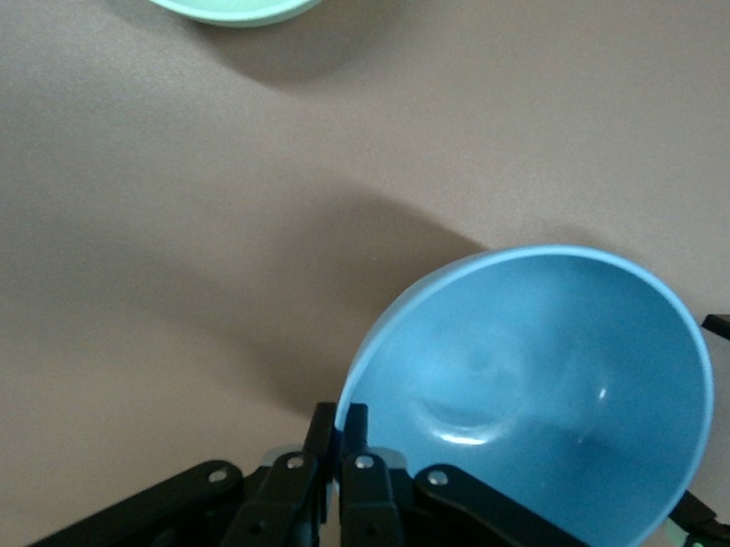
1. Taking the spot at pixel (702,356) as the closer one, how much farther is the spot at pixel (127,259)? Answer in a sentence.
It's 9.5 cm deeper.
2. depth from camera for the spot at pixel (354,41)
Tell me briefly.
Roughly 22.1 cm from the viewpoint.
3. Taking the spot at pixel (318,480) as the reference, how far behind it is the spot at pixel (216,129) in depth? Tell me briefly.
Estimated 10.3 cm.
